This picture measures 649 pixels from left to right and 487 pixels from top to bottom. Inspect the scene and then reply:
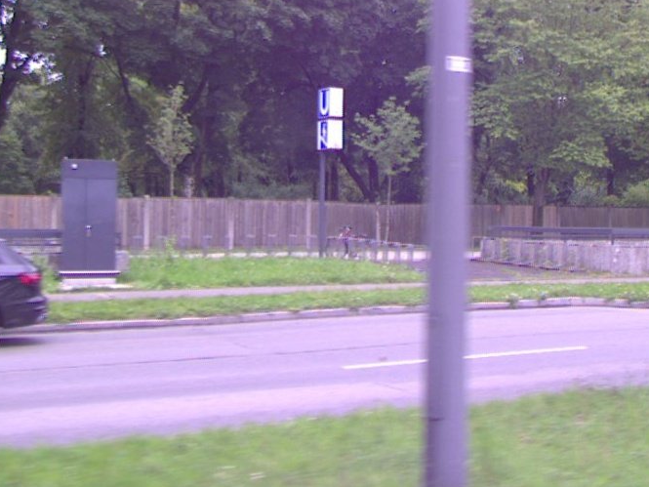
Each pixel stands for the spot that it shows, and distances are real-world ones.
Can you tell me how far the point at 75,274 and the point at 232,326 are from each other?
5830mm

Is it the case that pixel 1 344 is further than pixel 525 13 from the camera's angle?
No

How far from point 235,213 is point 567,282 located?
1805 centimetres

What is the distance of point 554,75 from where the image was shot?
37.0 meters

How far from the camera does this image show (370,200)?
3801cm

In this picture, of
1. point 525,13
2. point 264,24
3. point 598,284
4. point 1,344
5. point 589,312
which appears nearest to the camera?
point 1,344

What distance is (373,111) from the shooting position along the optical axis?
41844 mm

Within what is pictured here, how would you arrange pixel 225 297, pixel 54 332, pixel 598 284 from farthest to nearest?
pixel 598 284
pixel 225 297
pixel 54 332

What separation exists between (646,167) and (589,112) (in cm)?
2093

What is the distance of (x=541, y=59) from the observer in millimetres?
33765

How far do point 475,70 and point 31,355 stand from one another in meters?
32.1

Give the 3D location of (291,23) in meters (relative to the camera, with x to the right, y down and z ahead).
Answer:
(-1.20, -7.88, 35.77)

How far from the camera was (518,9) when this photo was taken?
34.3m

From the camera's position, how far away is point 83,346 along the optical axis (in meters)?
11.7

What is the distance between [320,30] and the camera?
3607 centimetres

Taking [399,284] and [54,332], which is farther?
[399,284]

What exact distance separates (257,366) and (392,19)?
31.4 m

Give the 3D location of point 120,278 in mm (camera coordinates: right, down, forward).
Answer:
(-3853, 628, 18759)

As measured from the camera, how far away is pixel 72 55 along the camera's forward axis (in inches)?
2087

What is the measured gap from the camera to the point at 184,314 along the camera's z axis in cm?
1570

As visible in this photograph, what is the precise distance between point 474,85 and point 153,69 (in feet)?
53.4

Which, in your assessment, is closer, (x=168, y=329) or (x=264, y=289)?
(x=168, y=329)

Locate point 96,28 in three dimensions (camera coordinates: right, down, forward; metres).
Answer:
(-9.15, -8.36, 39.52)
